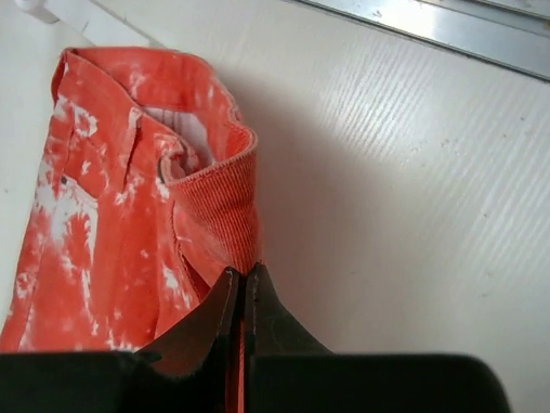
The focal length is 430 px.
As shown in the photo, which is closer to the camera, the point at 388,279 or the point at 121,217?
the point at 388,279

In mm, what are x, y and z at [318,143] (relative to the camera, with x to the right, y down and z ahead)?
(29, -41, 287)

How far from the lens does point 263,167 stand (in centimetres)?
30.5

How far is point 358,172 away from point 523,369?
0.473 feet

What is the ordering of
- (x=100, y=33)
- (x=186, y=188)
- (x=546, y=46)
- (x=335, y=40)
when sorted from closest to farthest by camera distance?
(x=186, y=188) → (x=546, y=46) → (x=335, y=40) → (x=100, y=33)

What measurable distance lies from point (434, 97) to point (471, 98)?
20 millimetres

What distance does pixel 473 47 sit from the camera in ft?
0.809

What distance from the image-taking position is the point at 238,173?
149 millimetres

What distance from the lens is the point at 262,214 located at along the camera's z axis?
1.003ft

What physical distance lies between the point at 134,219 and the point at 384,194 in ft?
0.567

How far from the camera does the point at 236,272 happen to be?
0.436 feet

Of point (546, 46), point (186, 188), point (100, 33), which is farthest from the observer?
point (100, 33)

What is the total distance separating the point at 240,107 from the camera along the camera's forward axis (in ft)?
1.027

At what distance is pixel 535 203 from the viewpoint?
232 mm

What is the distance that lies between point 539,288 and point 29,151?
1.459 ft

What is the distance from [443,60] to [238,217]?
17.5cm

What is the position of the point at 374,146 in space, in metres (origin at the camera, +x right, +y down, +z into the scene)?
(0.062, -0.037, 0.270)

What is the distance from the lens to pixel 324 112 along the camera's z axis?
11.22 inches

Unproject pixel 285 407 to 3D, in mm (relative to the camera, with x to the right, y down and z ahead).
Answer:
(1, 14, 30)

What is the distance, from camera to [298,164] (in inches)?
11.55

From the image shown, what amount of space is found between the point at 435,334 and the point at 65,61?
339mm

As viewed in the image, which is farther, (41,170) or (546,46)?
(41,170)

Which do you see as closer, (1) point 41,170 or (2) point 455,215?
(2) point 455,215
